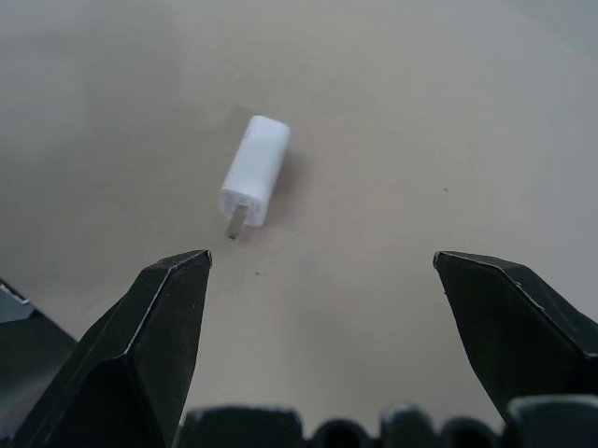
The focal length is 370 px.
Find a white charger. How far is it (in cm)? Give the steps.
Position in the image: (248, 187)
Edges: (228, 172), (274, 186)
Span in pixels = sqrt((274 - 228)^2 + (186 - 172)^2) = 48 px
Real span ≈ 2.3 cm
Depth = focal length * real span / span in pixels = 370 * 2.3 / 48 = 17.7 cm
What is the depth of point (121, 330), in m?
0.061
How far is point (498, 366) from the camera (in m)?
0.074
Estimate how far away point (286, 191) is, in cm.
20.3
